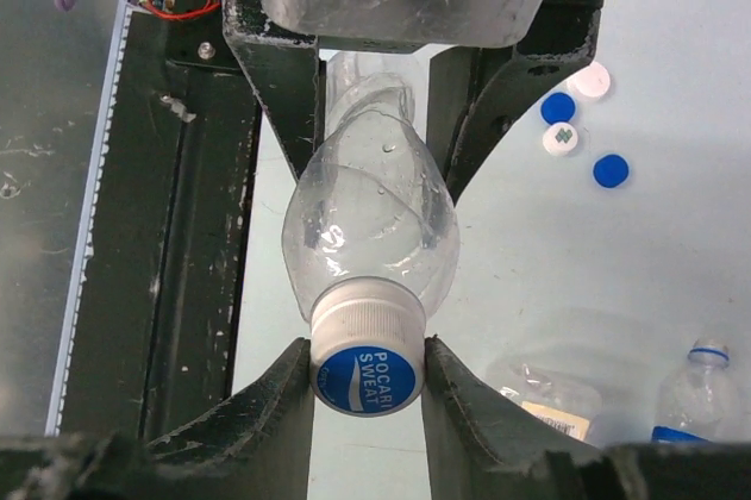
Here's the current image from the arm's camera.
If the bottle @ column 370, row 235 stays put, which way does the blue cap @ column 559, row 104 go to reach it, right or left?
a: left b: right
a
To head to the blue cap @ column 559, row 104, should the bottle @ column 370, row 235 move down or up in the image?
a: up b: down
a
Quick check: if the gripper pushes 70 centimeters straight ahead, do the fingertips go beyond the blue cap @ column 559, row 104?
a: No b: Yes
b
